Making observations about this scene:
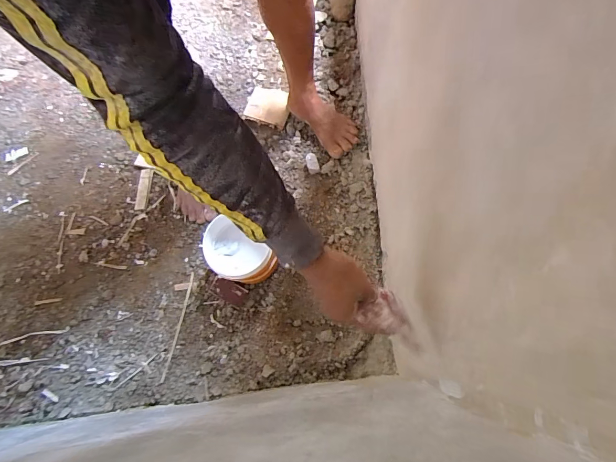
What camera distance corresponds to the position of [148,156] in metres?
0.341

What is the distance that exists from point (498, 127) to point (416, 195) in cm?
25.1

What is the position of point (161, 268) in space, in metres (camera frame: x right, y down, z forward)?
(-0.381, 0.097, 0.940)

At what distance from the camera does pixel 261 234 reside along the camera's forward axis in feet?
1.336

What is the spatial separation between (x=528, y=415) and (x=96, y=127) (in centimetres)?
120.1

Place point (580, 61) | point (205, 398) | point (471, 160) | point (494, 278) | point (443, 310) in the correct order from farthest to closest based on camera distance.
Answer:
point (205, 398) > point (443, 310) > point (471, 160) > point (494, 278) > point (580, 61)

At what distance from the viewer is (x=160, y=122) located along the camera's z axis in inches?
12.73

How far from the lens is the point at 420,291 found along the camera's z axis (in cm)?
52.6

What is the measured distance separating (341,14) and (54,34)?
0.988 metres

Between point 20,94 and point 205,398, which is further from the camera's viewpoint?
point 20,94

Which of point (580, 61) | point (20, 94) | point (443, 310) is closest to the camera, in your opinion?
point (580, 61)

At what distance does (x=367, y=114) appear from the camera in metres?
0.957

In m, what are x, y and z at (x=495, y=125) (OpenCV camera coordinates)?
(0.157, -0.089, 0.304)

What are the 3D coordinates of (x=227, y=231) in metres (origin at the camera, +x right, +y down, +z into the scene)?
(-0.193, 0.001, 0.871)

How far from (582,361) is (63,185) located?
117.7cm

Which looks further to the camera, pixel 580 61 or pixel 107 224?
pixel 107 224

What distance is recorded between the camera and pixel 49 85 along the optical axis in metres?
1.098

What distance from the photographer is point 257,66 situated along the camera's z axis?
1.086 m

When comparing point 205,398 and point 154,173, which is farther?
point 154,173

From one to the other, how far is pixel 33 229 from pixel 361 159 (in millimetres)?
884

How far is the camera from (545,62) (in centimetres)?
23.8

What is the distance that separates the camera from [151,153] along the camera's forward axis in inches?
13.13

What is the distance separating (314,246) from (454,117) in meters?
0.212
